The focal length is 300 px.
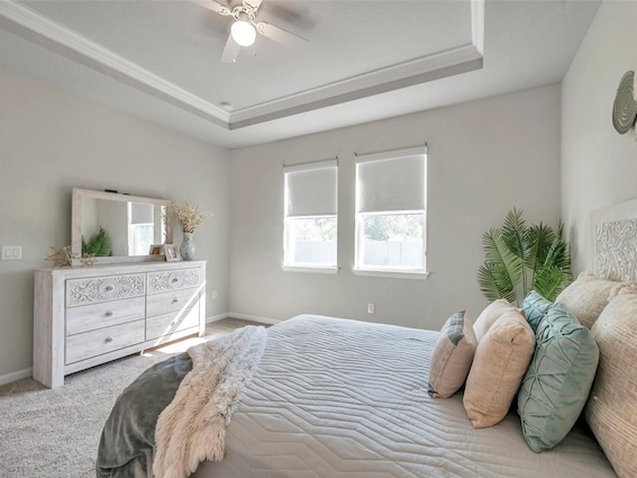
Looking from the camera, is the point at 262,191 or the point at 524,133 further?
the point at 262,191

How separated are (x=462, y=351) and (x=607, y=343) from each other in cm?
46

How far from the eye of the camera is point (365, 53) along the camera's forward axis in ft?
8.44

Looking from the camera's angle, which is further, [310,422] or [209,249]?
[209,249]

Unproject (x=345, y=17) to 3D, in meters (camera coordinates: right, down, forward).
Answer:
(0.21, -1.63, 2.17)

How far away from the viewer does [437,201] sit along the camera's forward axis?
3274mm

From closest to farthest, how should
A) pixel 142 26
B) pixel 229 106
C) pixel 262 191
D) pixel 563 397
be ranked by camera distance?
pixel 563 397, pixel 142 26, pixel 229 106, pixel 262 191

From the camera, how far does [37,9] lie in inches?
87.0

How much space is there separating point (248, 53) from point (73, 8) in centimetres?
122

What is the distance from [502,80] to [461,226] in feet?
4.66

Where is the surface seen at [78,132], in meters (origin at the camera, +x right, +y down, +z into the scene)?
(-2.47, -1.10, 3.16)

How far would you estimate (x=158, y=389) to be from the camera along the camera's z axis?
51.0 inches

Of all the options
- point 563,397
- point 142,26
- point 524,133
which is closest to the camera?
point 563,397

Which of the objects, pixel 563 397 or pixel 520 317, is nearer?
pixel 563 397

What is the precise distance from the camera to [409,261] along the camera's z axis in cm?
349

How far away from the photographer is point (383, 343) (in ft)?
6.08

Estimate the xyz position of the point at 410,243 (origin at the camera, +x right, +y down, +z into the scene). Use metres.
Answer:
(1.11, 0.05, 3.50)

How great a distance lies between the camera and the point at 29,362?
2.82 meters

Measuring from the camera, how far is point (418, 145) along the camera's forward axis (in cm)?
337

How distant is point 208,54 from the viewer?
2674 mm

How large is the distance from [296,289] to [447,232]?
2164mm

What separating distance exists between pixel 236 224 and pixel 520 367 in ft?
14.4

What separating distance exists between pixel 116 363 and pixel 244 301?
1.89 meters
